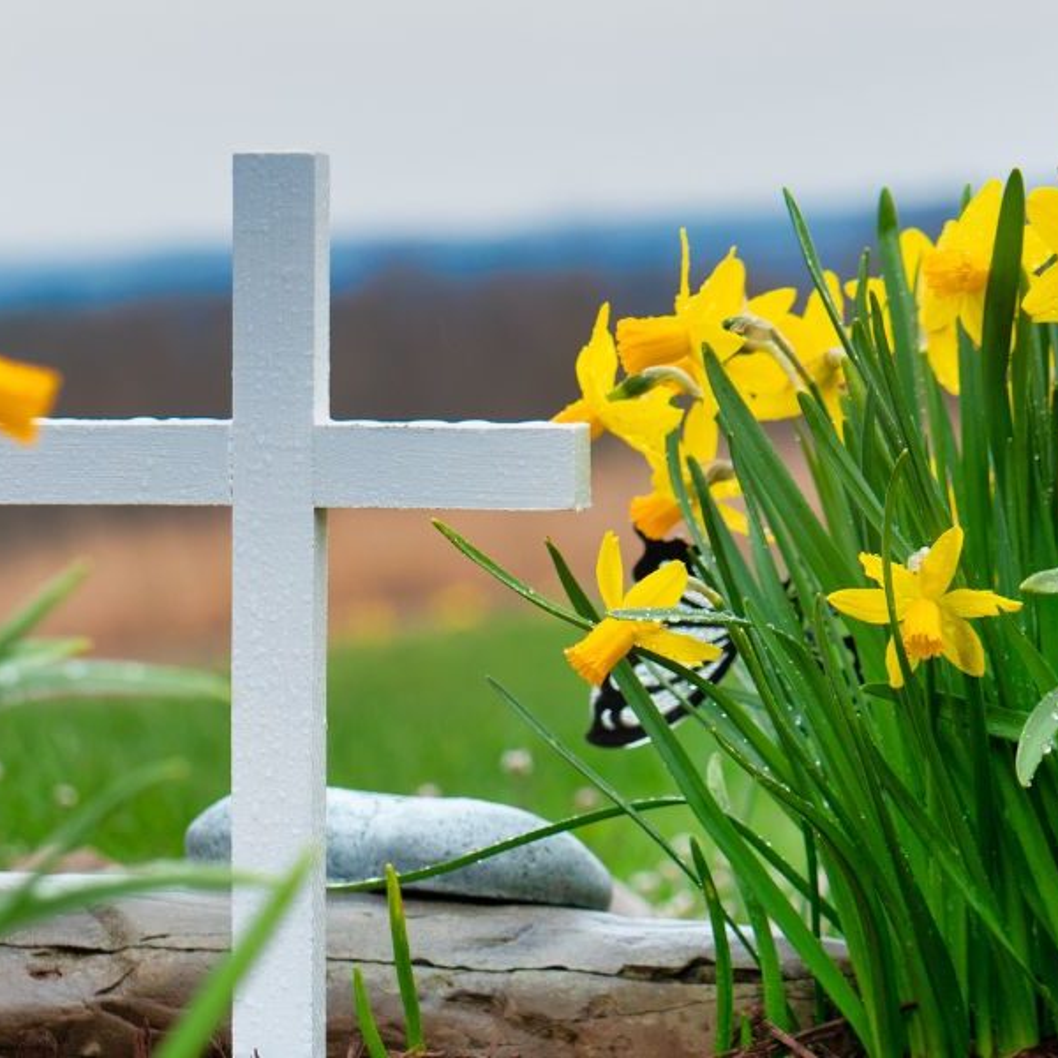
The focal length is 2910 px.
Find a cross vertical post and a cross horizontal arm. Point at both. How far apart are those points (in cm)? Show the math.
Cross vertical post: at (279, 543), depth: about 94.9 cm
Cross horizontal arm: at (339, 462), depth: about 94.6 cm
Gap in the image plane: about 3.3 cm
Depth gap = 94.9 - 94.6 = 0.3 cm
Distance = sqrt(gap in the image plane^2 + depth gap^2) = sqrt(3.3^2 + 0.3^2) = 3.3 cm
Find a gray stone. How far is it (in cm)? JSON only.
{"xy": [452, 960], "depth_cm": 103.8}
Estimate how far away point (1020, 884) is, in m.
0.905
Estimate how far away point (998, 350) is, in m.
0.896
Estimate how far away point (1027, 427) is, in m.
0.907
